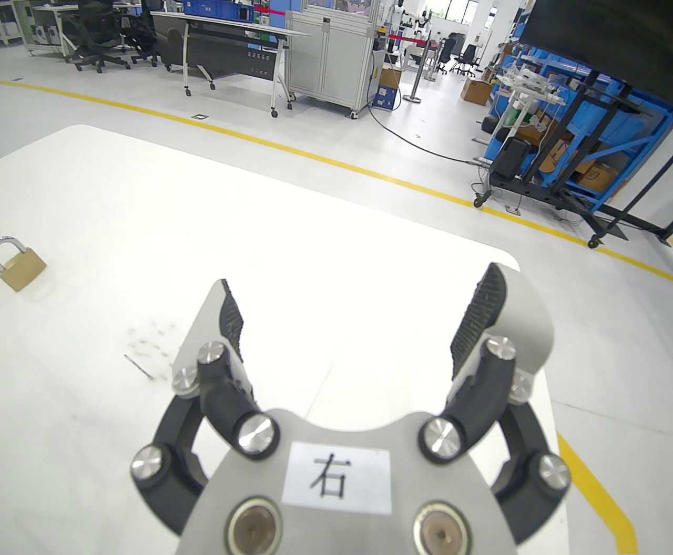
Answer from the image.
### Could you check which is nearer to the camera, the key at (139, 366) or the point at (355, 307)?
key at (139, 366)

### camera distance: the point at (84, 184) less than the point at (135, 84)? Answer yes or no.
yes

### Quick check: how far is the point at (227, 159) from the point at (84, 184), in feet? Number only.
5.8

